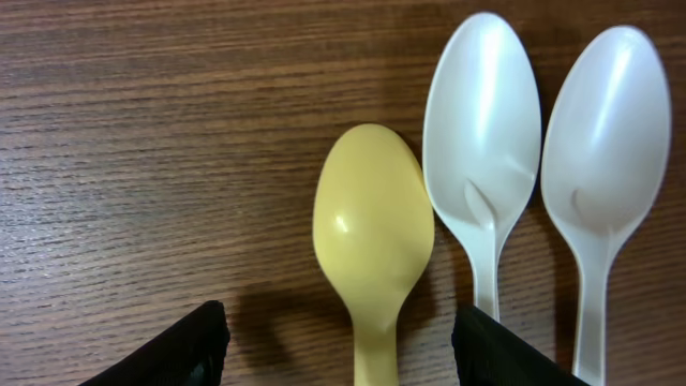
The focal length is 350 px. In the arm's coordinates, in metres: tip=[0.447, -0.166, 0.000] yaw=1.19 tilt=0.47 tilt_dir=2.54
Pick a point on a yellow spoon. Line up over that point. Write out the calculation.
Yellow spoon: at (372, 221)
Spot straight below the gripper: (335, 308)
Offset right in the image: about 0.009 m
Offset up in the image: about 0.027 m
Image right, in the arm's axes = (cos(yaw), sin(yaw)) = (cos(1.19), sin(1.19)) = (0.372, 0.928)
Image up, in the arm's axes = (-sin(yaw), cos(yaw)) = (-0.928, 0.372)
Move = offset right * image right + offset up * image up = 0.009 * (0.372, 0.928) + 0.027 * (-0.928, 0.372) = (-0.022, 0.018) m
Target = tip + move = (0.447, -0.166) + (-0.022, 0.018) = (0.425, -0.148) m
Distance to move = sqrt((-0.022)^2 + 0.018^2) = 0.028 m
Lined up before the move (within 0.02 m)? 0.028 >= 0.02, so no
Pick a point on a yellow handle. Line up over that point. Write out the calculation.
Yellow handle: at (375, 342)
Spot straight below the gripper: (335, 308)
Offset right in the image: about 0.011 m
Offset up in the image: about -0.009 m
Image right, in the arm's axes = (cos(yaw), sin(yaw)) = (cos(1.19), sin(1.19)) = (0.372, 0.928)
Image up, in the arm's axes = (-sin(yaw), cos(yaw)) = (-0.928, 0.372)
Move = offset right * image right + offset up * image up = 0.011 * (0.372, 0.928) + (-0.009) * (-0.928, 0.372) = (0.012, 0.007) m
Target = tip + move = (0.447, -0.166) + (0.012, 0.007) = (0.459, -0.159) m
Distance to move = sqrt(0.012^2 + 0.007^2) = 0.014 m
Lined up before the move (within 0.02 m)? 0.014 < 0.02, so yes
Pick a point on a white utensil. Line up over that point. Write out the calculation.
White utensil: at (482, 119)
Spot straight below the gripper: (335, 308)
Offset right in the image: about 0.039 m
Offset up in the image: about 0.054 m
Image right, in the arm's axes = (cos(yaw), sin(yaw)) = (cos(1.19), sin(1.19)) = (0.372, 0.928)
Image up, in the arm's axes = (-sin(yaw), cos(yaw)) = (-0.928, 0.372)
Move = offset right * image right + offset up * image up = 0.039 * (0.372, 0.928) + 0.054 * (-0.928, 0.372) = (-0.036, 0.056) m
Target = tip + move = (0.447, -0.166) + (-0.036, 0.056) = (0.411, -0.110) m
Distance to move = sqrt((-0.036)^2 + 0.056^2) = 0.067 m
Lined up before the move (within 0.02 m)? 0.067 >= 0.02, so no
